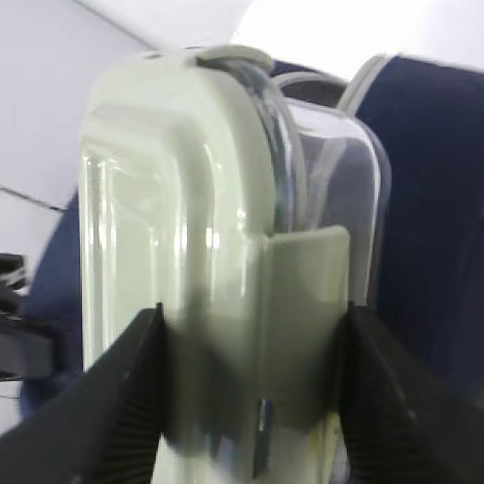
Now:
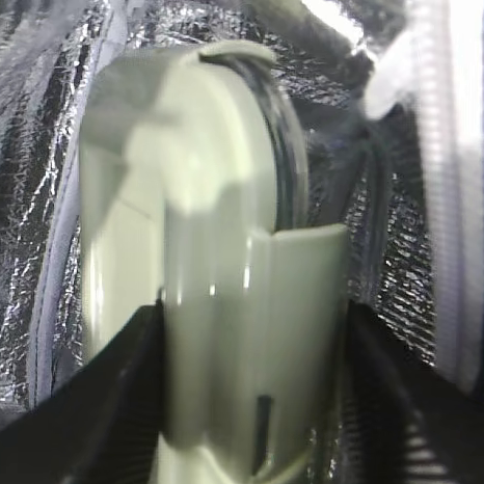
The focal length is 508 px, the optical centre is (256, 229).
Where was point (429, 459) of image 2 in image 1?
on the gripper
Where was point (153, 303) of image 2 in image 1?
moved
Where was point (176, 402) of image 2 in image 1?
moved
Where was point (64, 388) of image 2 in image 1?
on the gripper
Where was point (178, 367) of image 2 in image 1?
moved
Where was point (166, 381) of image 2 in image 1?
on the gripper
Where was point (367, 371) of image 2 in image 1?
on the gripper
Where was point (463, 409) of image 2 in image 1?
on the gripper
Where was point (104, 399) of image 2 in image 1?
on the gripper
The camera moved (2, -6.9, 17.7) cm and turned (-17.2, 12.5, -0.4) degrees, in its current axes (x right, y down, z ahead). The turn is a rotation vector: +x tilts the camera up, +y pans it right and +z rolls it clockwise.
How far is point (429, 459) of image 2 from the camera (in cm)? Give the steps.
In image 1: it moves with the camera, so can't triangulate
Estimated depth: about 6.4 cm
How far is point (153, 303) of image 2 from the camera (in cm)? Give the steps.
In image 1: it moved, so can't triangulate
Estimated depth: about 11.9 cm
